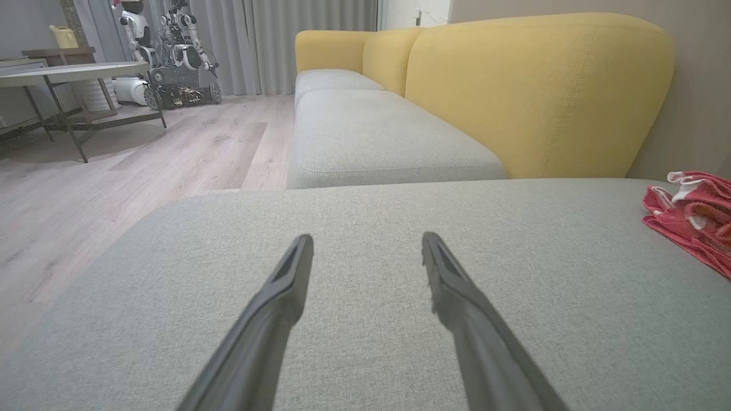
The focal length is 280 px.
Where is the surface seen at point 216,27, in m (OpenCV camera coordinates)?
(-1.631, -2.084, 2.970)

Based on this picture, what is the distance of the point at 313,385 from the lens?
0.665 feet

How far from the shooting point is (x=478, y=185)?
20.02 inches

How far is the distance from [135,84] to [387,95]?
2717 mm

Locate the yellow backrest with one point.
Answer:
(537, 91)

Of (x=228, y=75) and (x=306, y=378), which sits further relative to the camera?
(x=228, y=75)

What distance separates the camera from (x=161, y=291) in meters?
0.275

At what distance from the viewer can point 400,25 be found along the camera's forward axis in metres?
2.435

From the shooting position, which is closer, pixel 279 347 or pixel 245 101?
pixel 279 347

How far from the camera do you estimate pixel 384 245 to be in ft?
1.086

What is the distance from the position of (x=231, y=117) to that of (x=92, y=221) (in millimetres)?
1655

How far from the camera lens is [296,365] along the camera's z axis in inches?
8.43

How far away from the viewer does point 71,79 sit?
1.342m

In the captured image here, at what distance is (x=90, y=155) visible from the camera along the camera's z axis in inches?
61.94

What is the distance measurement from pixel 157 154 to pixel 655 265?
206.2cm

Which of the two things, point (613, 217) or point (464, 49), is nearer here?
point (613, 217)

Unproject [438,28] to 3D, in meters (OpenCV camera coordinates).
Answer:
(0.338, -0.877, 1.268)

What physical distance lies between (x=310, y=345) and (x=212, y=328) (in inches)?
3.52
